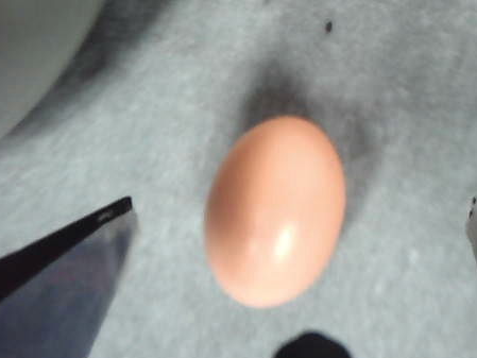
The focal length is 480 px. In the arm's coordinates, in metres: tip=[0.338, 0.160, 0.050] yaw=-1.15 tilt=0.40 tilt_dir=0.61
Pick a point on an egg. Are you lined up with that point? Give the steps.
Egg: at (276, 208)
Going straight down, the gripper lands at: (305, 206)
Offset right in the image ≈ -0.009 m
Offset up in the image ≈ 0.000 m
Image right, in the arm's axes = (cos(yaw), sin(yaw)) = (cos(-1.15), sin(-1.15)) = (0.408, -0.913)
Image up, in the arm's axes = (-sin(yaw), cos(yaw)) = (0.913, 0.408)
Move = offset right × image right + offset up × image up = -0.009 × (0.408, -0.913) + 0.000 × (0.913, 0.408) = (-0.004, 0.008) m
Goal = tip + move = (0.338, 0.160) + (-0.004, 0.008) = (0.334, 0.168) m
Distance to move = √((-0.004)² + 0.008²) = 0.009 m
Lined up (within 0.02 m)? 0.009 < 0.02, so yes
